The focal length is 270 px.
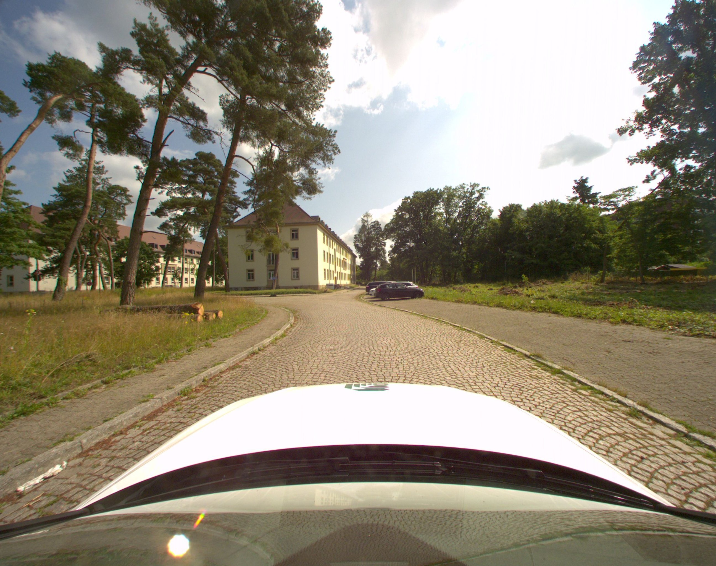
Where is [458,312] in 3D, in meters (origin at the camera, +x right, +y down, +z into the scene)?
(4.66, 1.47, 13.05)

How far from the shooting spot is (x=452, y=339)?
6869 millimetres

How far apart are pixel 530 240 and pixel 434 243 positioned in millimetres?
18381

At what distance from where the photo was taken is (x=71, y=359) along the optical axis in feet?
14.4

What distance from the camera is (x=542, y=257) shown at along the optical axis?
52.4 m

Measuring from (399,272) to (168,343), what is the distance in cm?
6375

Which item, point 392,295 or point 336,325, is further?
point 392,295

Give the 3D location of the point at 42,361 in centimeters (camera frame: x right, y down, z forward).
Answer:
(-502, 124, 420)

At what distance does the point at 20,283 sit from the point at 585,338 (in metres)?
85.3

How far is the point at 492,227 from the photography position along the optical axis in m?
64.5

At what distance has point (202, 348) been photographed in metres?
6.32

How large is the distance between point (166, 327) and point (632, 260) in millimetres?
47230

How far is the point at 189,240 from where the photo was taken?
65312 mm

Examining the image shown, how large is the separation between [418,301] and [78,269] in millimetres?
48919

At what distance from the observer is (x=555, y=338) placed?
6.77 m

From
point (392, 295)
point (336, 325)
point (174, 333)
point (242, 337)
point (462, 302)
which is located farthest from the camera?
point (392, 295)

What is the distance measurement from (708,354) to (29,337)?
40.9 feet

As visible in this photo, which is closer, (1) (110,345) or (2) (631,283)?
(1) (110,345)

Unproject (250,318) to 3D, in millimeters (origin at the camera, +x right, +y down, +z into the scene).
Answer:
(-4396, 1439, 10447)

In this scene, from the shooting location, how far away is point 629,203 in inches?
1241

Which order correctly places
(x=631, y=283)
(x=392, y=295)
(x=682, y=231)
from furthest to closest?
1. (x=682, y=231)
2. (x=631, y=283)
3. (x=392, y=295)

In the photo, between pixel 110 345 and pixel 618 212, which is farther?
pixel 618 212

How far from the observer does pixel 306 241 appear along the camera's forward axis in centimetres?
4777
